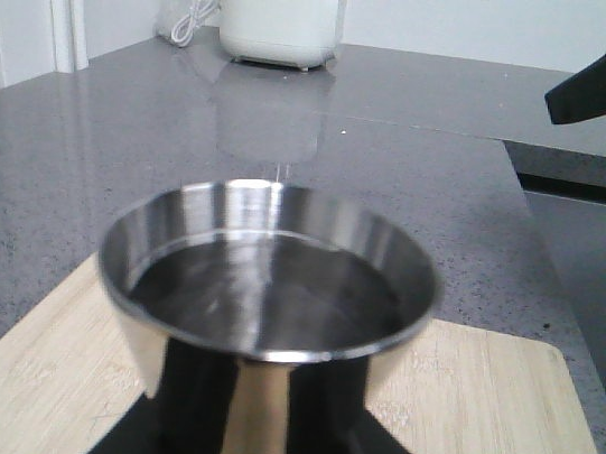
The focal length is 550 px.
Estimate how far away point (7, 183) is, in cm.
46.9
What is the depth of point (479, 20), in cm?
114.5
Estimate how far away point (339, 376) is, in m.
0.061
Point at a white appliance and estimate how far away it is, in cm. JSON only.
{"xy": [283, 33], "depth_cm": 90.3}
